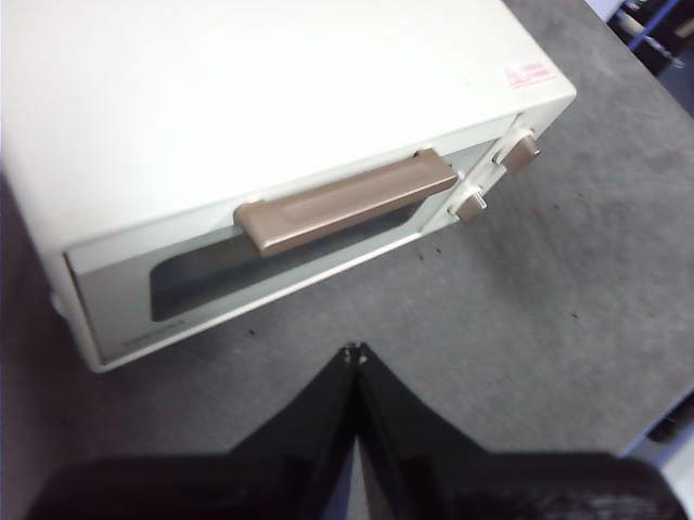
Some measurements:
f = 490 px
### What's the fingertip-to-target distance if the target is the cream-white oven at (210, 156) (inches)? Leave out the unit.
6.0

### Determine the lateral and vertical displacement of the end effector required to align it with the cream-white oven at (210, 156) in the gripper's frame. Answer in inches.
left 2.7, up 1.4

